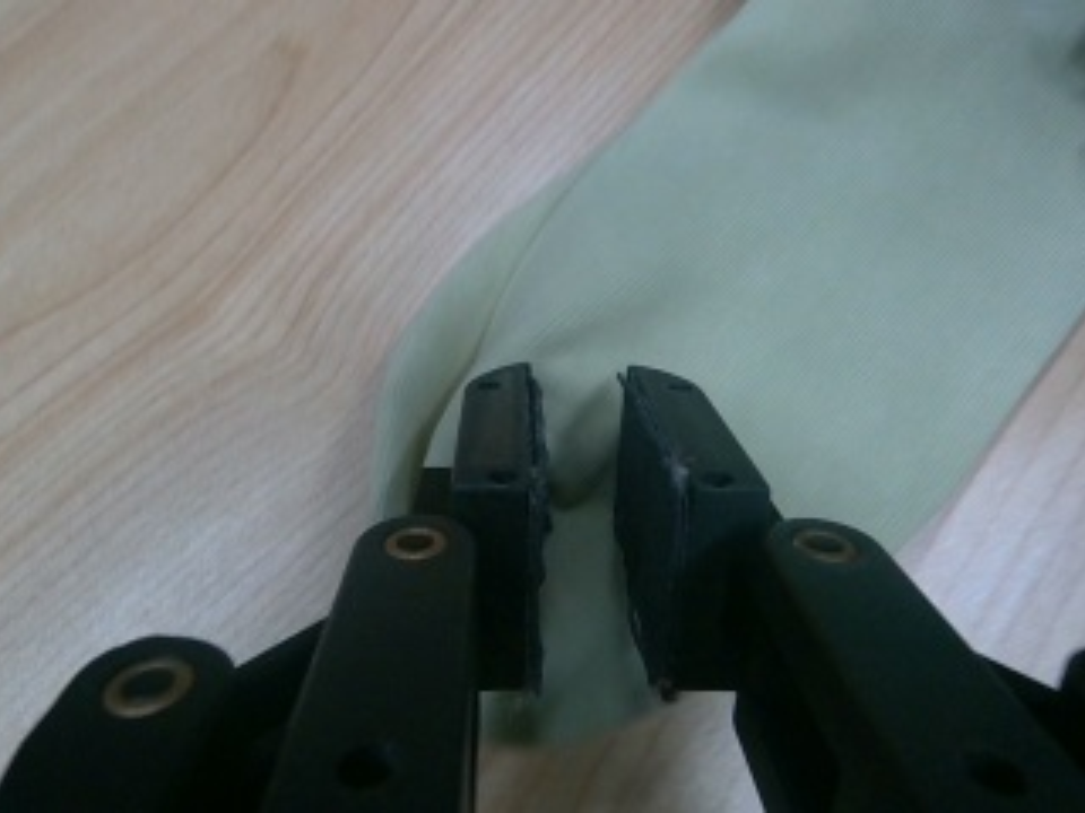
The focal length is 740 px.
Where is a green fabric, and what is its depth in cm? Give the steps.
Location: (839, 242)
Opposite edges: (609, 147), (933, 512)
Span in pixels = √((933 − 609)² + (512 − 147)²) = 488 px
Real span ≈ 7.3 cm
Distance = focal length × real span / span in pixels = 740 × 7.3 / 488 = 11.1 cm
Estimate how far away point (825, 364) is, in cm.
10.3
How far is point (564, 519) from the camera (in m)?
0.10
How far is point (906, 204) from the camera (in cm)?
11.4
